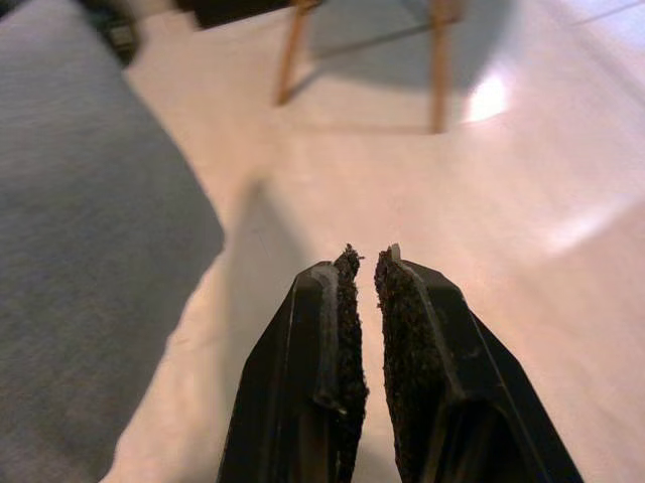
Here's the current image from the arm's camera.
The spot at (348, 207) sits 753 mm from the camera.
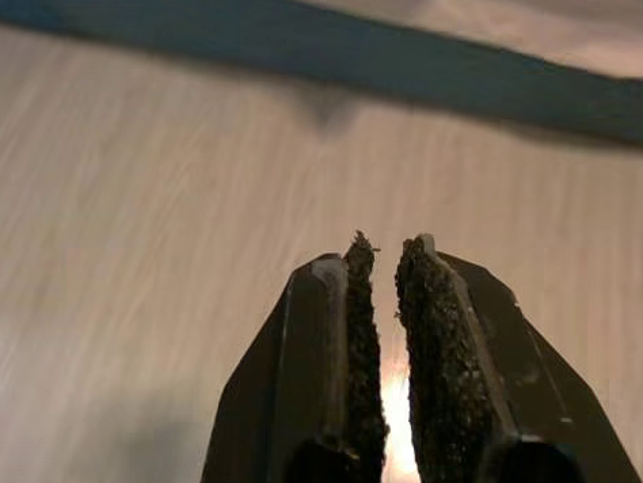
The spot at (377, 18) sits 600 mm from the camera.
